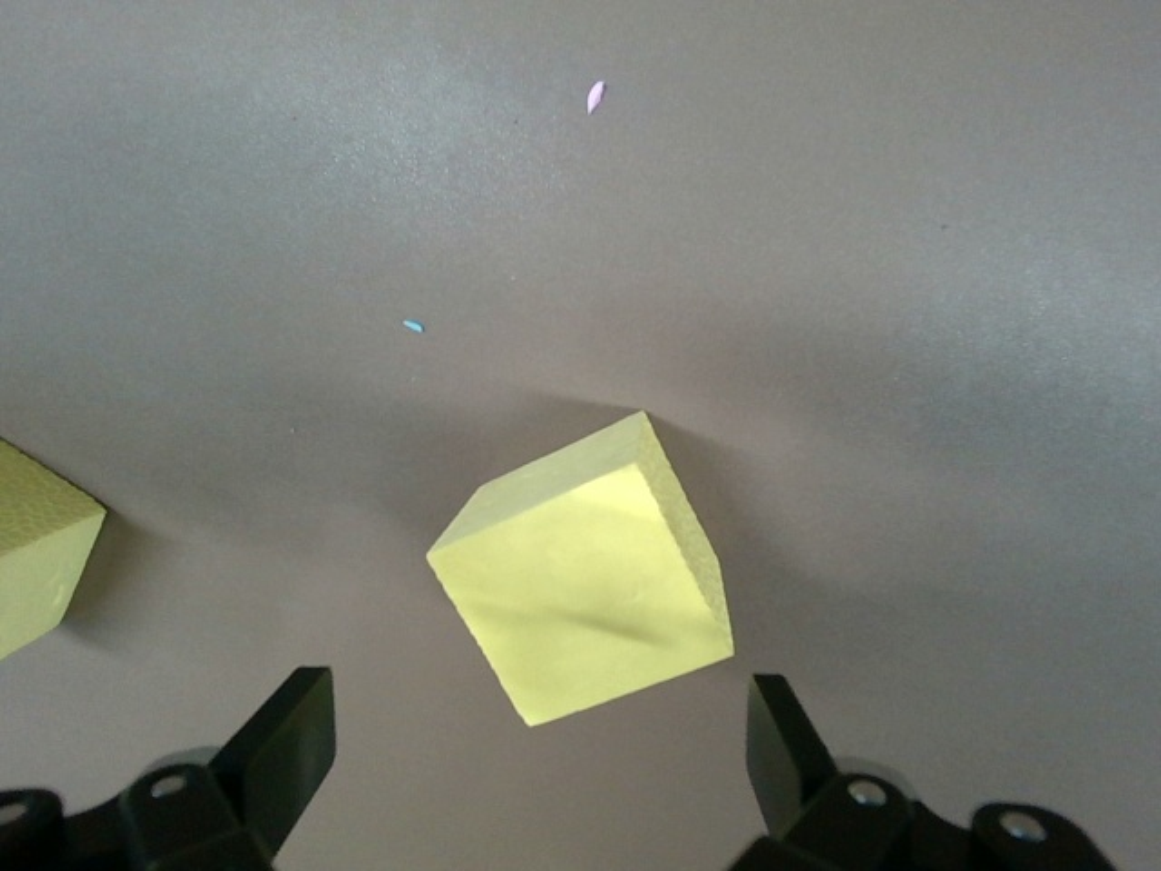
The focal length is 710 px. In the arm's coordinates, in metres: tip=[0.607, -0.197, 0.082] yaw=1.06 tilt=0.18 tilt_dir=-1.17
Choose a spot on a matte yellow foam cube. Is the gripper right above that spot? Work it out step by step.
Matte yellow foam cube: pixel (577, 570)
Going straight down, the gripper lands at: (560, 645)
Offset right in the image ≈ 0.006 m
Offset up in the image ≈ 0.023 m
Image right, in the arm's axes = (cos(yaw), sin(yaw)) = (cos(1.06), sin(1.06)) = (0.489, 0.872)
Image up, in the arm's axes = (-sin(yaw), cos(yaw)) = (-0.872, 0.489)
Move = offset right × image right + offset up × image up = 0.006 × (0.489, 0.872) + 0.023 × (-0.872, 0.489) = (-0.017, 0.016) m
Target = tip + move = (0.607, -0.197) + (-0.017, 0.016) = (0.590, -0.181) m
Length of the move = √((-0.017)² + 0.016²) = 0.023 m
Lined up (within 0.02 m)? 0.023 ≥ 0.02, so no
